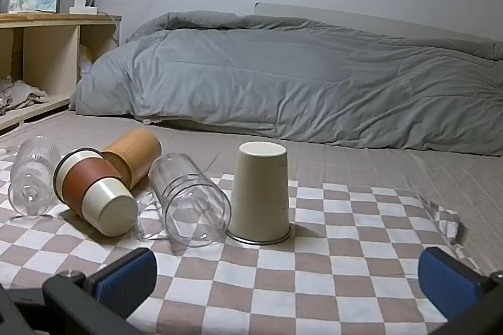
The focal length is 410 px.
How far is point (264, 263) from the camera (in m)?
0.417
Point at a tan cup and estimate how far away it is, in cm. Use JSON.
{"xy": [259, 198], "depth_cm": 45.2}
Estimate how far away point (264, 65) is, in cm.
124.6
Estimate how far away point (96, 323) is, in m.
0.066
